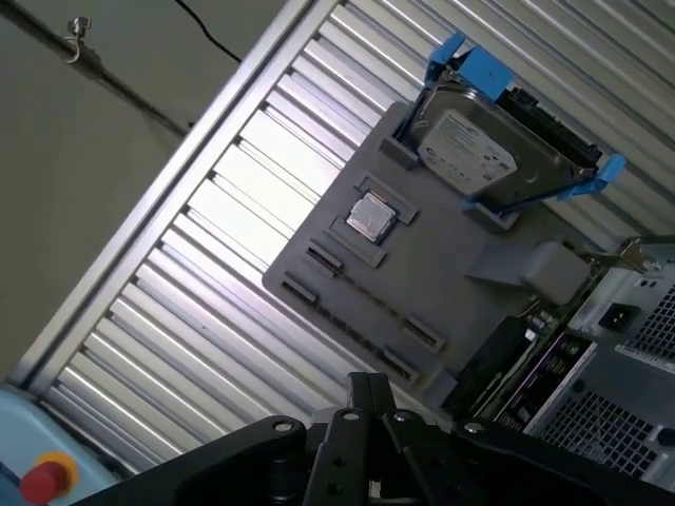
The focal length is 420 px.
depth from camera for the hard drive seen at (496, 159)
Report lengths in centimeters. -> 27.0cm
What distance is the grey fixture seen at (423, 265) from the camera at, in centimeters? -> 37.1cm
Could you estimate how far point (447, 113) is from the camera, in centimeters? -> 25.8cm
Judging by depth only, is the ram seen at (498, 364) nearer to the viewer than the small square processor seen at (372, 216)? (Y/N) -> Y
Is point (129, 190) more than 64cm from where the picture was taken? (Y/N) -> Y
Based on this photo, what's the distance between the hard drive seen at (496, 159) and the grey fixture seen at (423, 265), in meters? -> 0.126m
